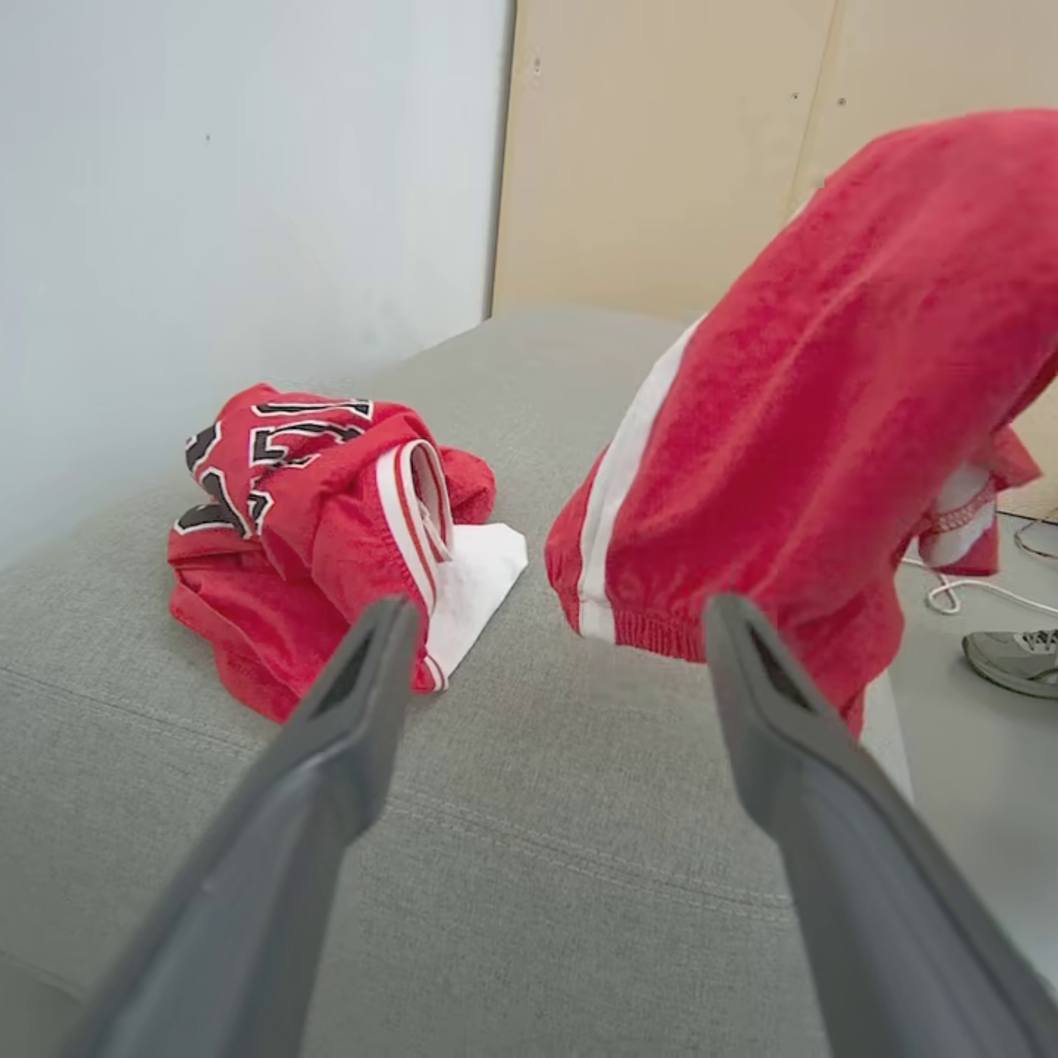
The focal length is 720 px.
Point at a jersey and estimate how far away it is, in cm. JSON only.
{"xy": [306, 531], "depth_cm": 33.1}
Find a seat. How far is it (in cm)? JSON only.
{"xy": [557, 854], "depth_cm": 30.6}
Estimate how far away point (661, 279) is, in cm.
133.4
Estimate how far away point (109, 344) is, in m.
0.688
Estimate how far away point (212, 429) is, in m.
0.359
